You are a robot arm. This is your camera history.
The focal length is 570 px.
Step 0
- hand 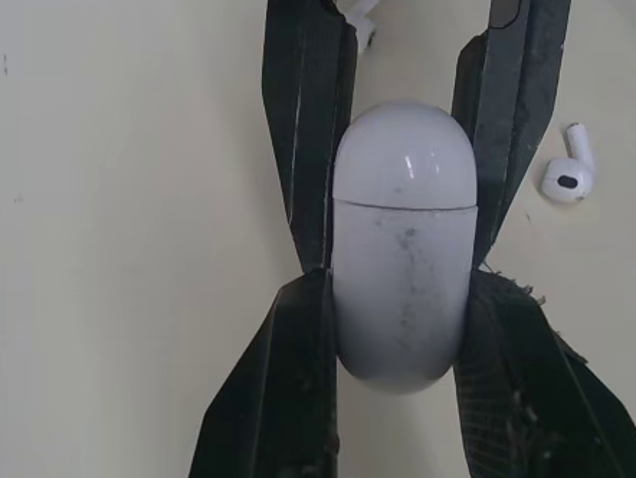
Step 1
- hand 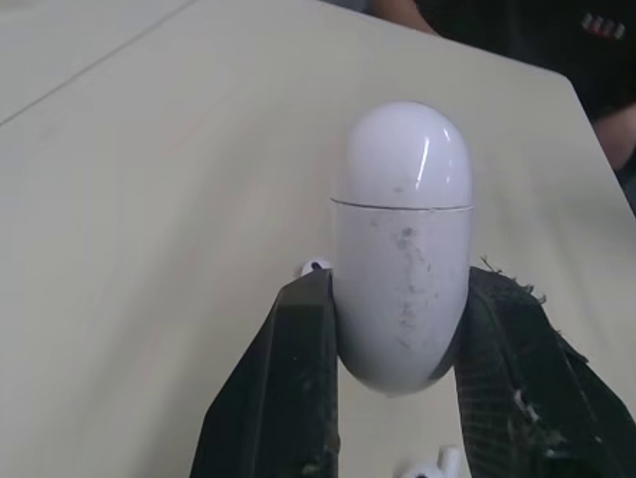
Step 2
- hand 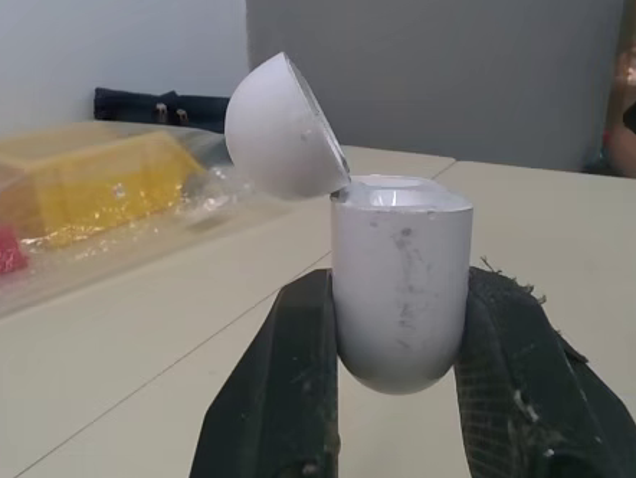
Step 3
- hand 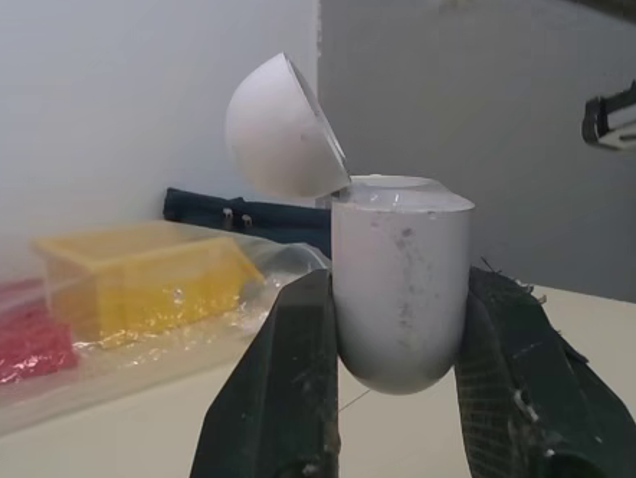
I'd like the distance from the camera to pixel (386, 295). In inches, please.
3.1
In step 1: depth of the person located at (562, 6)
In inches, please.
32.7
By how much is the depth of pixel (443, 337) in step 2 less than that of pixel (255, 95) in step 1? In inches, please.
13.1
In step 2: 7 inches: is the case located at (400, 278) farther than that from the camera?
nope
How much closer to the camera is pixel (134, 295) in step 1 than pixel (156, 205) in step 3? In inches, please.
20.2
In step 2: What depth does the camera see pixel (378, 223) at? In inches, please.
2.9
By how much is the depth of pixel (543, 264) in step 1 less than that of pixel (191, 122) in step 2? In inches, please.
12.9
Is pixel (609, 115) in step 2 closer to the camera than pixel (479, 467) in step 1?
nope
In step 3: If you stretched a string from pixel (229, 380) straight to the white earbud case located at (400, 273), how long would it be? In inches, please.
1.0
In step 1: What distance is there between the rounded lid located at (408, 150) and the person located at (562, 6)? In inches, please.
35.5
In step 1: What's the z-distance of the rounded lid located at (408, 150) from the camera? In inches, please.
3.0
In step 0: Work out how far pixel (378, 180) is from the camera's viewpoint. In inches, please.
3.1
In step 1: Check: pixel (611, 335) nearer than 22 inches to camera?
yep
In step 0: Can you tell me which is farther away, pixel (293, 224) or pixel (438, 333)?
pixel (293, 224)
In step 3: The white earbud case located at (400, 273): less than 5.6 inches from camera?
yep
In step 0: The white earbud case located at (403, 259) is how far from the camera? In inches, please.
3.0
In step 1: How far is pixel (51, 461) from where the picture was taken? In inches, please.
6.8
